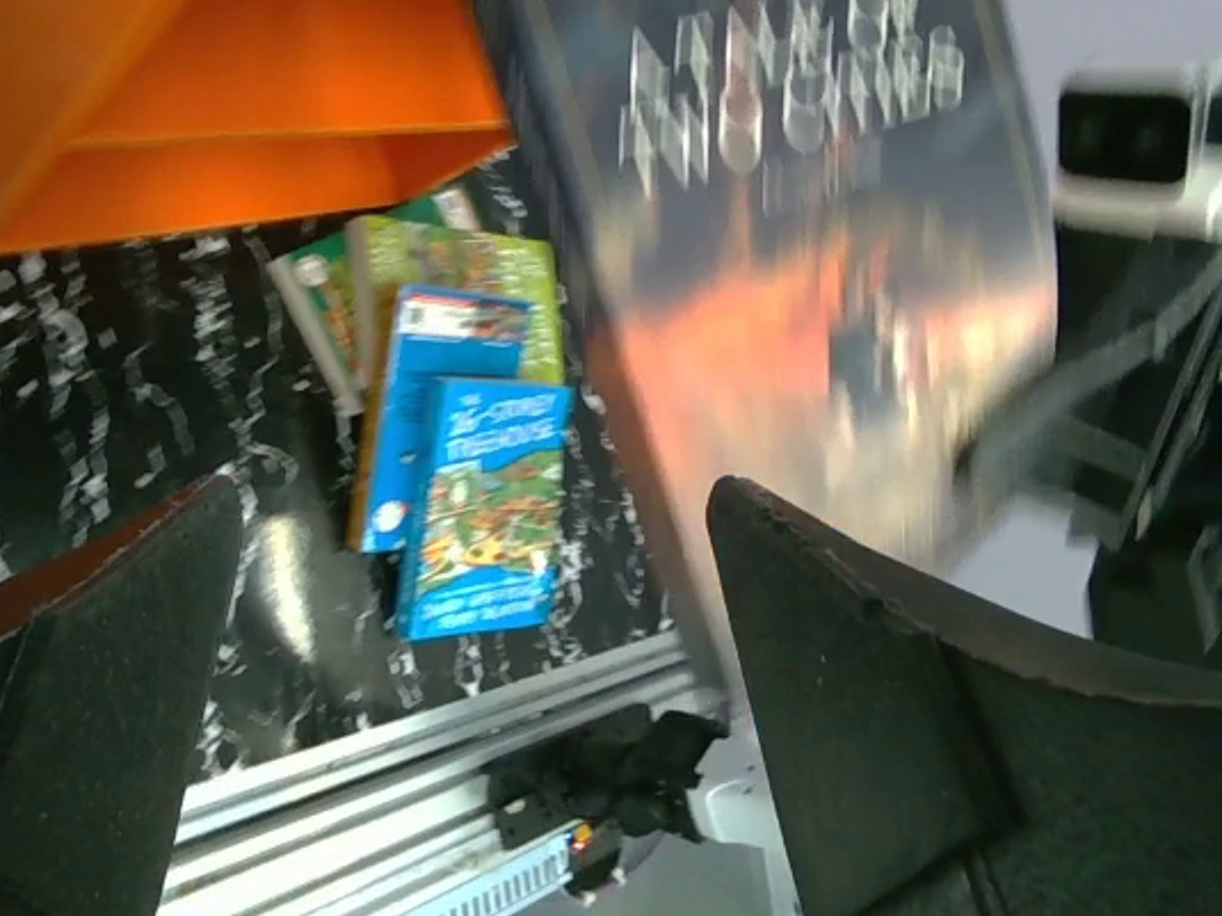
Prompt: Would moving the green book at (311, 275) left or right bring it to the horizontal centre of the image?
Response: Right

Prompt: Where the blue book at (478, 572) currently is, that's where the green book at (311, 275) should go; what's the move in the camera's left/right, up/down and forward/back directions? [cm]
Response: Right by 12.4 centimeters, down by 22.8 centimeters and forward by 3.0 centimeters

